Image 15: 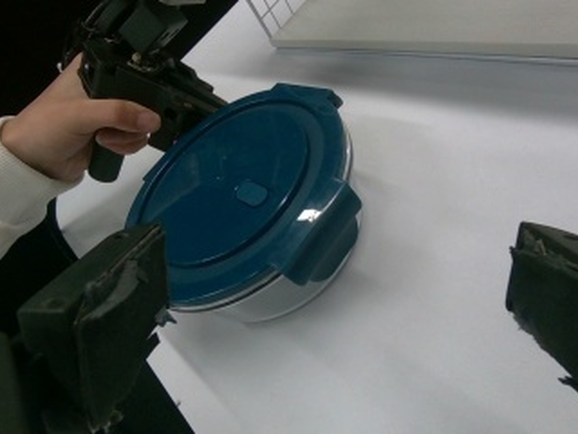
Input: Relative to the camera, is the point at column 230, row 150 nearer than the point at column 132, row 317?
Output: no
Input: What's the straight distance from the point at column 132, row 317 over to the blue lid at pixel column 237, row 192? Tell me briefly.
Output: About 0.130 metres apart.
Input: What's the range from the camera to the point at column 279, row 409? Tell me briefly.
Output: Roughly 0.204 metres.
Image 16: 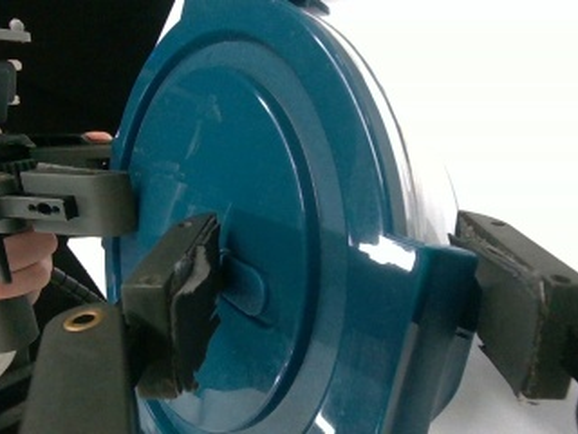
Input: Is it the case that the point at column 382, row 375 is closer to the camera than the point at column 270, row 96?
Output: yes
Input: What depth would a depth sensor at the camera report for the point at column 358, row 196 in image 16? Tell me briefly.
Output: Roughly 0.068 metres.
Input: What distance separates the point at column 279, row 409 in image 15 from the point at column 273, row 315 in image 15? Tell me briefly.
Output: About 0.050 metres, straight-line.
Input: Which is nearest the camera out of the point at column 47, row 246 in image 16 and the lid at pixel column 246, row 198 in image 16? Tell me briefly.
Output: The lid at pixel column 246, row 198 in image 16, it seems.
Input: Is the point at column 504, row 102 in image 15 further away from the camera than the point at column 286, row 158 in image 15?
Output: yes
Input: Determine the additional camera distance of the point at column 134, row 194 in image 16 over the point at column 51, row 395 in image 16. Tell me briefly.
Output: 0.099 metres, approximately.
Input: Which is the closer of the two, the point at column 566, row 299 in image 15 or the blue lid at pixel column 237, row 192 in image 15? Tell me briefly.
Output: I'd say the point at column 566, row 299 in image 15.
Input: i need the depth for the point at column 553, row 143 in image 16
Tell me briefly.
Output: I'd estimate 0.137 metres.
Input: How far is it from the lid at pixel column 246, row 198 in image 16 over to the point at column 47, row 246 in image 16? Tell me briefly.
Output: 0.162 metres
